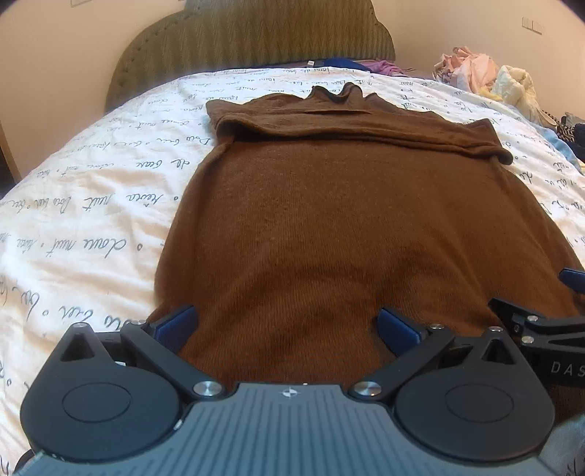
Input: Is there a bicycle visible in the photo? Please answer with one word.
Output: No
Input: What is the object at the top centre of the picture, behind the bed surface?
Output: It is an upholstered headboard with a curved outline.
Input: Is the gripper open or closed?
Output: It is open.
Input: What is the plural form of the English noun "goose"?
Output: Geese
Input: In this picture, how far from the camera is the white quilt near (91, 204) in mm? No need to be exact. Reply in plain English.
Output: It's about 224 millimeters away.
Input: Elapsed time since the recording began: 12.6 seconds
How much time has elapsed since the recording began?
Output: 12.6 seconds
